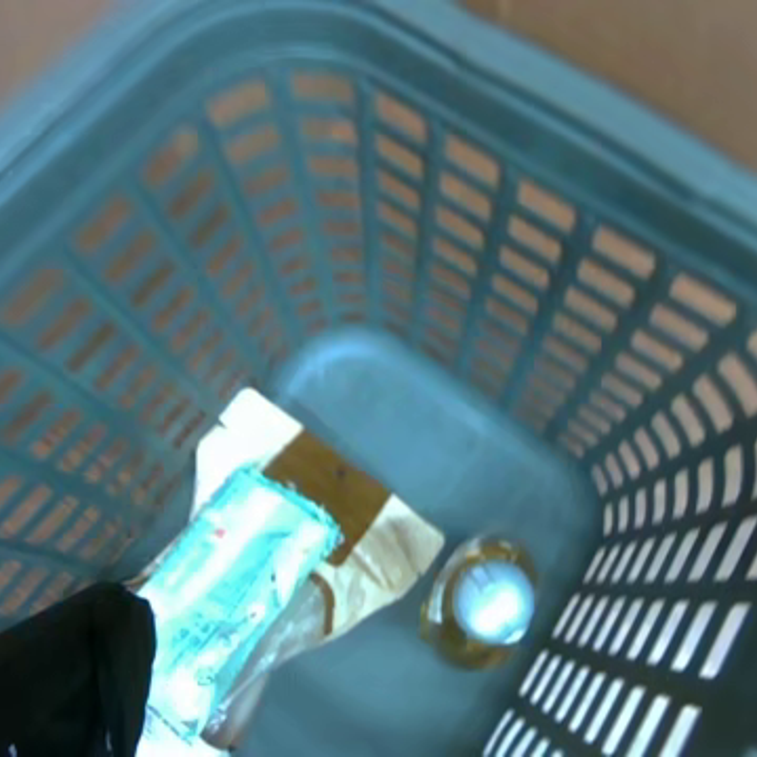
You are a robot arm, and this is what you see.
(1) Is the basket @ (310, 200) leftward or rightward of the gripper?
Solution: left
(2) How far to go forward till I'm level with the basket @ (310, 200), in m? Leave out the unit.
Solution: 0.267
